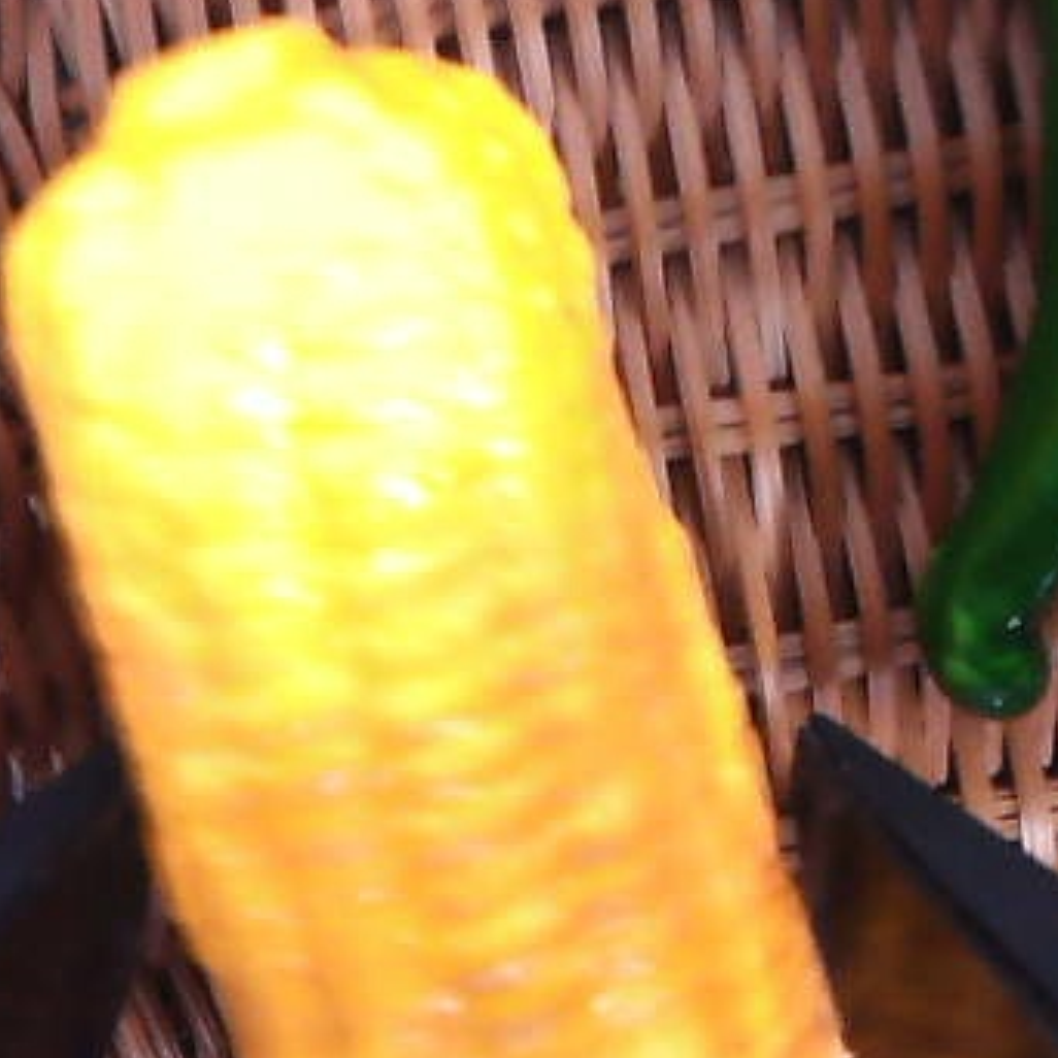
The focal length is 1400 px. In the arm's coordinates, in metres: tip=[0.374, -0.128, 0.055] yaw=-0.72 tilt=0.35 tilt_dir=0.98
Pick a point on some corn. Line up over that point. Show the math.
Corn: pixel (397, 703)
Spot straight below the gripper: (492, 763)
Error right in the picture ≈ -0.005 m
Error up in the picture ≈ 0.012 m
Picture right, in the arm's axes = (cos(yaw), sin(yaw)) = (cos(-0.72), sin(-0.72)) = (0.752, -0.659)
Picture up, in the arm's axes = (-sin(yaw), cos(yaw)) = (0.659, 0.752)
Move = error right × picture right + error up × picture up = -0.005 × (0.752, -0.659) + 0.012 × (0.659, 0.752) = (0.004, 0.012) m
Target = tip + move = (0.374, -0.128) + (0.004, 0.012) = (0.378, -0.116) m
Distance to move = √(0.004² + 0.012²) = 0.013 m
Lined up before moving (within 0.02 m)? 0.013 < 0.02, so yes
